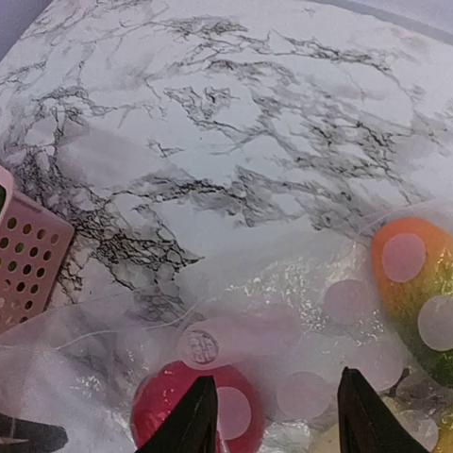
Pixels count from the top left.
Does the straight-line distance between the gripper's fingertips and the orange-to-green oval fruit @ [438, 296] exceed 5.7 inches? no
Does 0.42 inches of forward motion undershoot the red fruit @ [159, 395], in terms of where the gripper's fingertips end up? yes
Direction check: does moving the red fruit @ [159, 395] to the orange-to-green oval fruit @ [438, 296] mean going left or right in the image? right
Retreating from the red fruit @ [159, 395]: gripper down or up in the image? up
